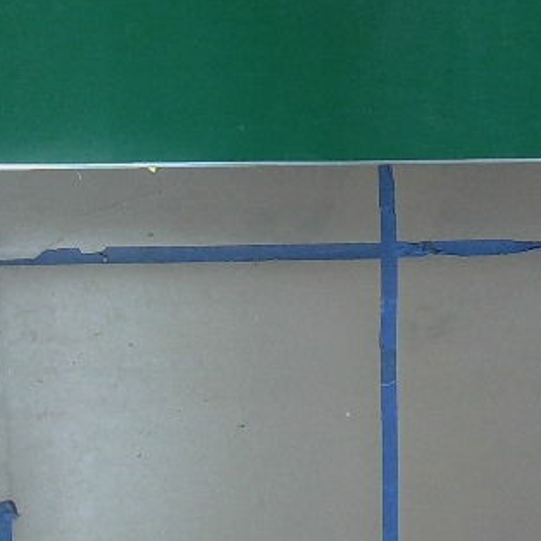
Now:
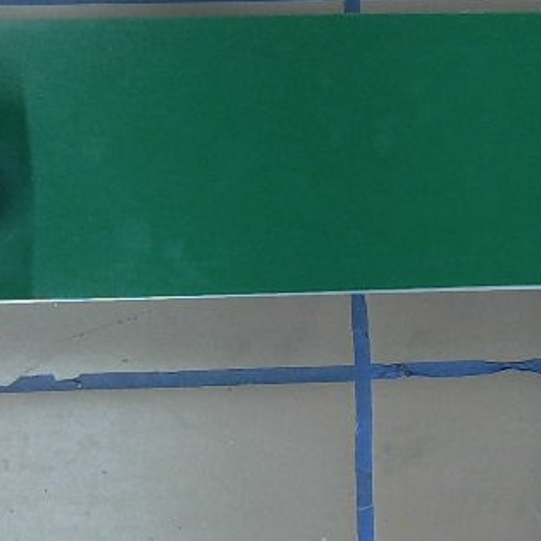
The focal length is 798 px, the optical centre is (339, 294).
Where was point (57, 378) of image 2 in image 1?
[83, 251]
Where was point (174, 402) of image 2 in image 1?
[200, 277]
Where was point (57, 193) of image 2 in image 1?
[82, 53]
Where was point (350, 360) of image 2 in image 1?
[377, 238]
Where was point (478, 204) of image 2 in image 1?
[514, 69]
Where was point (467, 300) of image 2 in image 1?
[497, 178]
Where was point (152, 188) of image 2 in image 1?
[179, 49]
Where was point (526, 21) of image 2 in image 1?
out of view
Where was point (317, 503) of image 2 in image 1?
[342, 379]
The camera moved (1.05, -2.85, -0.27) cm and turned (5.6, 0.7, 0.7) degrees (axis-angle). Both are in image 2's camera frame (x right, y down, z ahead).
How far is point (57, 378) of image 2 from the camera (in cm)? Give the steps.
Same point in image 1: (83, 251)
Lens distortion: small
Without the rotation = (83, 251) rotated by (-5.6, -0.7, -0.7) degrees = (72, 332)
Shift in y = 332 − 378 = -46 px
Pixels from centre = 332 − 294 = 38 px
Depth = (focal length × move down − pixels from centre × move ahead) / shift = (798 × (-2.85) − 38 × (-0.27)) / (-46) = (-2274.3 − (-10.26)) / (-46) = -2264.04 / (-46) = 49.2 cm
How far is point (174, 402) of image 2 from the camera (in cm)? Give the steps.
Same point in image 1: (200, 277)
Lens distortion: small
Without the rotation = (200, 277) rotated by (-5.6, -0.7, -0.7) degrees = (190, 357)
Shift in y = 357 − 402 = -45 px
Pixels from centre = 357 − 294 = 63 px
Depth = (focal length × move down − pixels from centre × move ahead) / shift = (798 × (-2.85) − 63 × (-0.27)) / (-45) = (-2274.3 − (-17.01)) / (-45) = -2257.29 / (-45) = 50.2 cm
